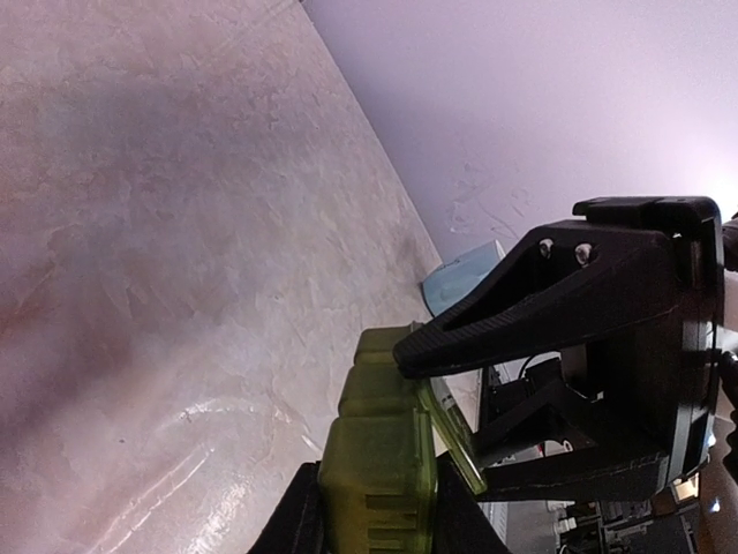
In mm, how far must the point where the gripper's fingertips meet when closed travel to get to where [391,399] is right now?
22

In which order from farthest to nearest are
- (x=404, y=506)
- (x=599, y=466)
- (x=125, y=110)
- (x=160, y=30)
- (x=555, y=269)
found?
(x=160, y=30) → (x=125, y=110) → (x=555, y=269) → (x=599, y=466) → (x=404, y=506)

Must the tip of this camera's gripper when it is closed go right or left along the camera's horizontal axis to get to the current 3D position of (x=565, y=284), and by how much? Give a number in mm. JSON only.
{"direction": "right", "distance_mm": 49}

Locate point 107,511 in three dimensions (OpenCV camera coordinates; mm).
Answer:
(-99, 88, 113)

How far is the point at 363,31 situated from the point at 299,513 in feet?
2.463

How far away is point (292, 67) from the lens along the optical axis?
431 mm

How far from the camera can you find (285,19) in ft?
1.575

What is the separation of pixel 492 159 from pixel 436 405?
2.122 ft

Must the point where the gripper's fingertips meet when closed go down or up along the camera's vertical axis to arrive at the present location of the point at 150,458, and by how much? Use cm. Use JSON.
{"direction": "down", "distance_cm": 2.4}

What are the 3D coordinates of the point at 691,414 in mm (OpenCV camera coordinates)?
(101, 43, 95)

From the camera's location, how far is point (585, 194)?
0.646 metres

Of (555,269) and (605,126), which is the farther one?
(605,126)

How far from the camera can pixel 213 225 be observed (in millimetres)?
231

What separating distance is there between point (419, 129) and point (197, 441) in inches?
25.22

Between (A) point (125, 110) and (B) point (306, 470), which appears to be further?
(A) point (125, 110)

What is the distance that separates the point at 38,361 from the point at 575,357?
0.672ft

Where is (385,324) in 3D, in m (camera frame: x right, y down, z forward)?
(0.015, 0.045, 0.389)

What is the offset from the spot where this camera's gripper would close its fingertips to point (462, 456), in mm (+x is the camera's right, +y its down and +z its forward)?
(25, 0, 12)

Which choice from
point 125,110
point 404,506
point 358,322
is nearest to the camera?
point 404,506

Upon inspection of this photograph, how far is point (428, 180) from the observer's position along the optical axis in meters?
0.716

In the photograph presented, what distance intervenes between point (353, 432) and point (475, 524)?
3.4cm

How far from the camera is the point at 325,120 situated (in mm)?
459

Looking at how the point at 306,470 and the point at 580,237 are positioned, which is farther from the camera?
the point at 580,237

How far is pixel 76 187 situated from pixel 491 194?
0.656 m

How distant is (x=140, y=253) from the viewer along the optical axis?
0.579 feet

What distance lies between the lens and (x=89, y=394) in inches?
5.06

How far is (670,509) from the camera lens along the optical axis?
2533 mm
